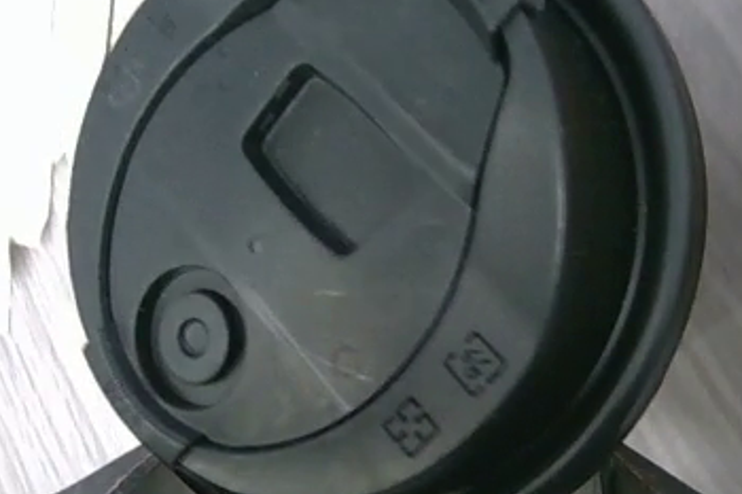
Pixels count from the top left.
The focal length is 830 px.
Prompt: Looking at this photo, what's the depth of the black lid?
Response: Around 0.094 meters.

